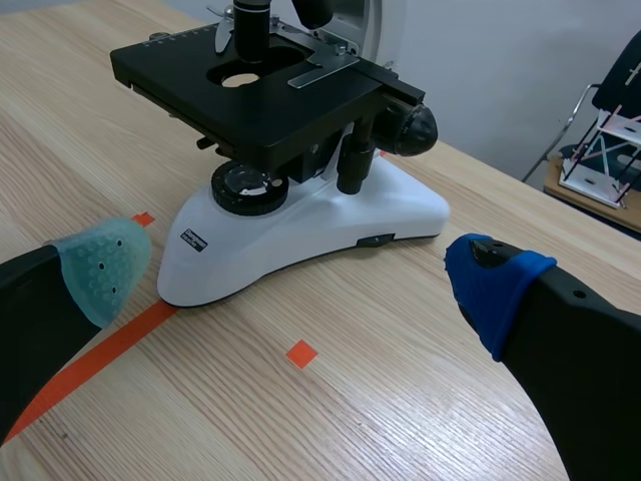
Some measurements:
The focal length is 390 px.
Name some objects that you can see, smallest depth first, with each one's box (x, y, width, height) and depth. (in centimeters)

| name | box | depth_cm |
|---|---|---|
| white and black microscope | [111, 0, 338, 307] | 22.0 |
| orange tape strip | [5, 212, 173, 230] | 28.7 |
| orange square sticker | [286, 340, 31, 29] | 32.6 |

